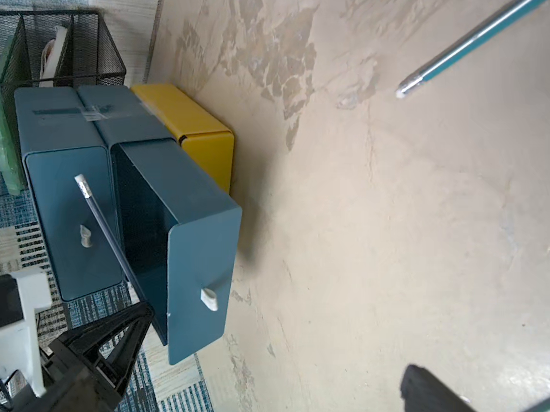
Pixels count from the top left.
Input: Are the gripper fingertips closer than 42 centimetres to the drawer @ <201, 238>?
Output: Yes.
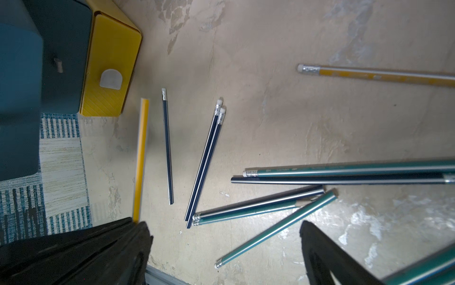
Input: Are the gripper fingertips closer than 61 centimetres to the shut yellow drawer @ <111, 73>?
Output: Yes.
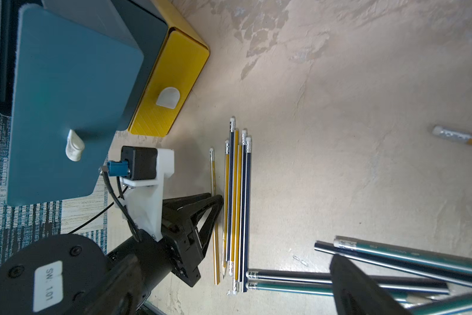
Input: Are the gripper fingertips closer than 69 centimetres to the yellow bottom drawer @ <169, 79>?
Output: Yes.
